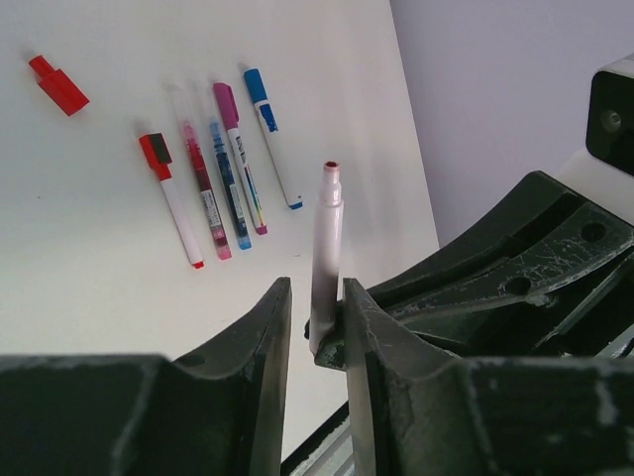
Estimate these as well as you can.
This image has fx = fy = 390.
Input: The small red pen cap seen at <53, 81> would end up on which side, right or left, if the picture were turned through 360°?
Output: left
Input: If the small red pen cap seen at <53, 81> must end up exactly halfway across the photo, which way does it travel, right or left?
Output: right
